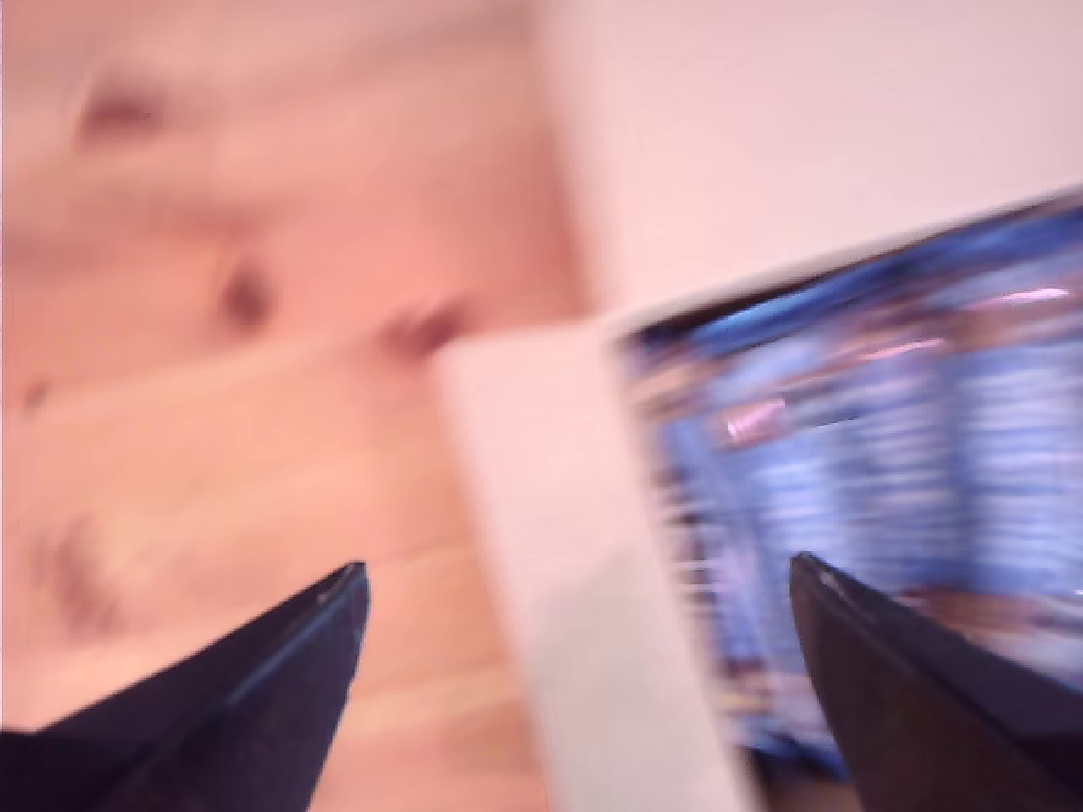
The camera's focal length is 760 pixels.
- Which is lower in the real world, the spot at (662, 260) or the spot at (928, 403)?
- The spot at (928, 403).
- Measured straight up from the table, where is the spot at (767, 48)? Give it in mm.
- 112 mm.
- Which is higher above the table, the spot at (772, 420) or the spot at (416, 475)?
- The spot at (772, 420).
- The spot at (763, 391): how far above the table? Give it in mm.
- 61 mm.
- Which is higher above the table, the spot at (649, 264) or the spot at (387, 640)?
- The spot at (649, 264).
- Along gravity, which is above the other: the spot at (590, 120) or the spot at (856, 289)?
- The spot at (590, 120).
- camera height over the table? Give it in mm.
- 307 mm.
